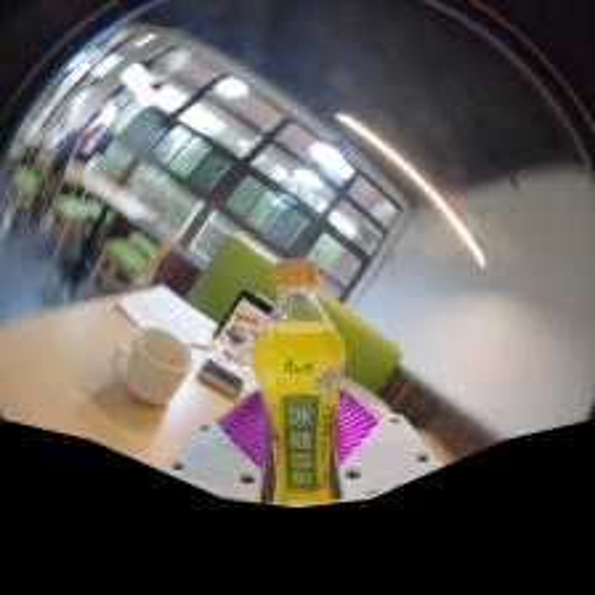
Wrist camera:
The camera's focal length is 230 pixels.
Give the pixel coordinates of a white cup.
(155,365)
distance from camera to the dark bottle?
This photo doesn't show any dark bottle.
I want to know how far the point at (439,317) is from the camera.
1.54 m
